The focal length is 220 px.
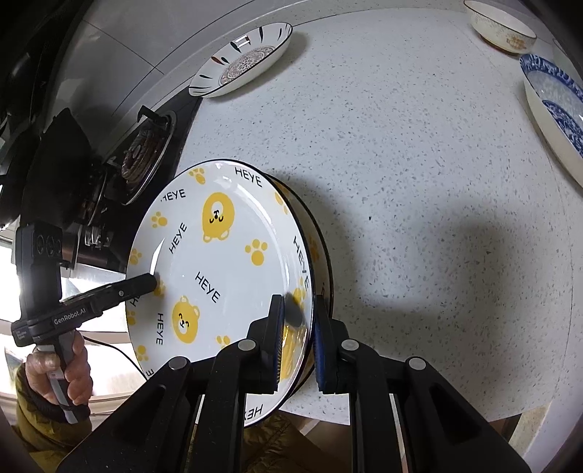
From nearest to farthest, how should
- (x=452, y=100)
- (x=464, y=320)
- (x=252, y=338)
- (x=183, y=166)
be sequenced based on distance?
(x=252, y=338) < (x=464, y=320) < (x=452, y=100) < (x=183, y=166)

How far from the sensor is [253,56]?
0.883 feet

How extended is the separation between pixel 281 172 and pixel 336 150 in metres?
0.052

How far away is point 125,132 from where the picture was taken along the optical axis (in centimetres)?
51.8

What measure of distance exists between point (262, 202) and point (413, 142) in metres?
0.127

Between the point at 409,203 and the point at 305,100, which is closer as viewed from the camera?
the point at 409,203

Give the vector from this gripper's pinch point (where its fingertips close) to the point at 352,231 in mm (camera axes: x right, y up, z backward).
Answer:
(41, 47, -26)

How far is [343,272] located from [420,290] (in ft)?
0.179

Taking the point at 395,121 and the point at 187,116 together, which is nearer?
the point at 395,121

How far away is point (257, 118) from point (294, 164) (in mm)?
98

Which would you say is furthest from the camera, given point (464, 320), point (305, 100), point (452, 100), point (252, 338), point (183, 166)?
point (183, 166)

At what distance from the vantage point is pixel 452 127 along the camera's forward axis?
131 millimetres

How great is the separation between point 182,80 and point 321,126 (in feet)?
1.458

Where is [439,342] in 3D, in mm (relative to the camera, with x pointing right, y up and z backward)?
(95, -64, -113)

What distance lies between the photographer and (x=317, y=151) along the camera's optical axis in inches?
7.12

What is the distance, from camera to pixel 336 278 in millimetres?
153

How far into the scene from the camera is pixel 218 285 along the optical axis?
0.551ft

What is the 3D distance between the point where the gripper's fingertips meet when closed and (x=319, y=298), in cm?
2.5

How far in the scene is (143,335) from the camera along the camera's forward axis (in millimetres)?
168

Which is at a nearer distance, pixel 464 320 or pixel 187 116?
pixel 464 320

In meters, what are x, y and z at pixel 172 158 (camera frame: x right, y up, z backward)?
(-0.183, 0.132, -0.286)

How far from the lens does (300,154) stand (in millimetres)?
187

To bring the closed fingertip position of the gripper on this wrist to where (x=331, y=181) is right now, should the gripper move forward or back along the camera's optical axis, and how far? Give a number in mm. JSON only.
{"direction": "forward", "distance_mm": 41}

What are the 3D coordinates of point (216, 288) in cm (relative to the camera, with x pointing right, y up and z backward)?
(-6.1, -3.4, -16.8)

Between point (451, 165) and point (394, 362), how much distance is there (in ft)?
0.472

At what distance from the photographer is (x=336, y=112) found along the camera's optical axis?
18.2 centimetres

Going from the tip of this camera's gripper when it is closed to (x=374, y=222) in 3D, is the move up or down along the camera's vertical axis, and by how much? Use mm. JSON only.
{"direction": "up", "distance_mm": 52}
